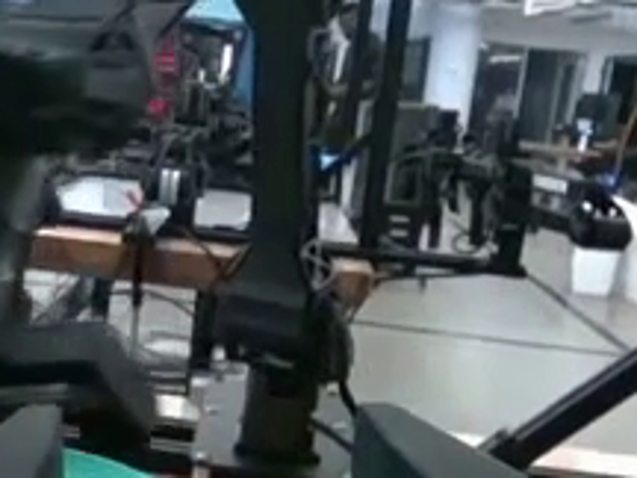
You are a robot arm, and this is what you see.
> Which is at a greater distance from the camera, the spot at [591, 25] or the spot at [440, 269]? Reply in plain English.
My answer is the spot at [591, 25].
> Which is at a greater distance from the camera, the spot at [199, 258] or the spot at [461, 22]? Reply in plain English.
My answer is the spot at [461, 22].
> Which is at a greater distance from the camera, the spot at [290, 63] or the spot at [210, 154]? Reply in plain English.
My answer is the spot at [210, 154].
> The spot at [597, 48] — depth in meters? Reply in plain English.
Depth: 5.51m.
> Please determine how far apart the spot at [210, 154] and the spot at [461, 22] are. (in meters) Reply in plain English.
Around 3.86m.
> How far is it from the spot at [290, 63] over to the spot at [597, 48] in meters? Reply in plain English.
5.18m or so.
